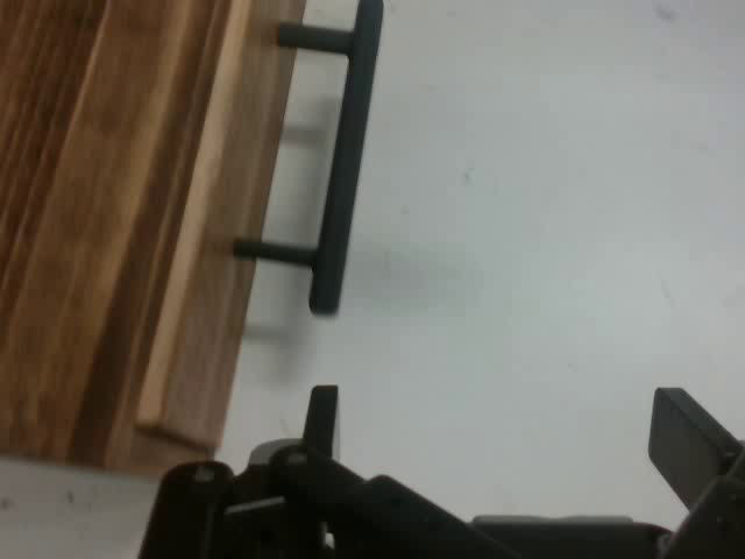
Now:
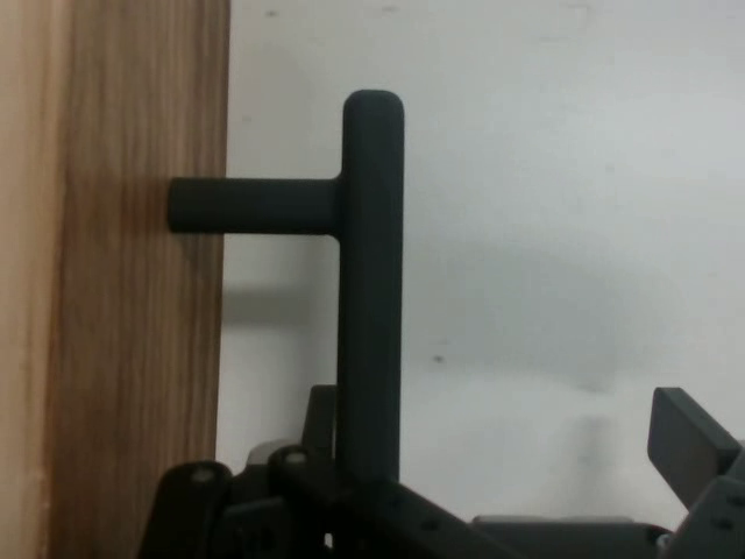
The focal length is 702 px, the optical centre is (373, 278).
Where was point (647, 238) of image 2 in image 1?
[588, 130]
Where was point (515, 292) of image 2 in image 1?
[514, 150]
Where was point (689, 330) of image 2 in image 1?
[607, 177]
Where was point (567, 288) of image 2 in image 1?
[542, 150]
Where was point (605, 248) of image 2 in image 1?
[565, 133]
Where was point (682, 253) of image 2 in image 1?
[606, 139]
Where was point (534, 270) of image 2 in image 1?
[526, 140]
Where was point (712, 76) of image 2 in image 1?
[628, 58]
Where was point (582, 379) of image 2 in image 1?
[547, 195]
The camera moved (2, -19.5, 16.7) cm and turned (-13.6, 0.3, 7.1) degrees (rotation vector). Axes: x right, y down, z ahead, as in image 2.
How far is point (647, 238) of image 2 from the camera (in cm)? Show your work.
Same point in image 1: (588, 130)
Lens distortion: small
Corrected for the turn = (588, 130) rotated by (13.6, -0.3, -7.1) degrees = (570, -85)
Parallax in y = -85 - 238 = -323 px
Pixels from centre = -85 - 278 = -363 px
Depth = (focal length × move down - pixels from centre × move ahead) / parallax = (702 × (-19.5) - (-363) × 16.7) / (-323) = (-13689 - (-6062.1)) / (-323) = -7626.9 / (-323) = 23.6 cm
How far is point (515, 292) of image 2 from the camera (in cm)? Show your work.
Same point in image 1: (514, 150)
Lens distortion: small
Corrected for the turn = (514, 150) rotated by (13.6, -0.3, -7.1) degrees = (492, -51)
Parallax in y = -51 - 292 = -343 px
Pixels from centre = -51 - 278 = -329 px
Depth = (focal length × move down - pixels from centre × move ahead) / parallax = (702 × (-19.5) - (-329) × 16.7) / (-343) = (-13689 - (-5494.3)) / (-343) = -8194.7 / (-343) = 23.9 cm
